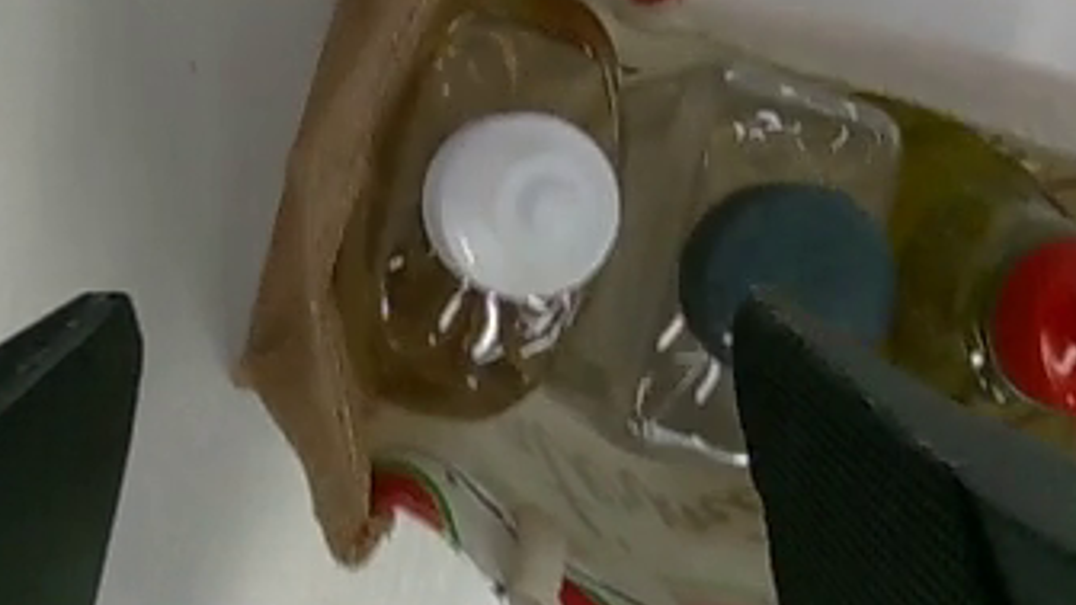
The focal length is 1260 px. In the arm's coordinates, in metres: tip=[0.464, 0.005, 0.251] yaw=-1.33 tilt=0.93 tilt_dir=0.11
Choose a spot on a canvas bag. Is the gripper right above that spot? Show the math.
Canvas bag: at (626, 558)
Going straight down, the gripper lands at: (353, 289)
Gap right in the image: about 0.066 m
Gap up in the image: about -0.065 m
Image right, in the arm's axes = (cos(yaw), sin(yaw)) = (cos(-1.33), sin(-1.33)) = (0.238, -0.971)
Image up, in the arm's axes = (-sin(yaw), cos(yaw)) = (0.971, 0.238)
Move = gap right * image right + gap up * image up = 0.066 * (0.238, -0.971) + (-0.065) * (0.971, 0.238) = (-0.047, -0.080) m
Goal = tip + move = (0.464, 0.005) + (-0.047, -0.080) = (0.417, -0.075) m
Length of the move = sqrt((-0.047)^2 + (-0.080)^2) = 0.093 m
Lined up (within 0.02 m)? 0.093 >= 0.02, so no
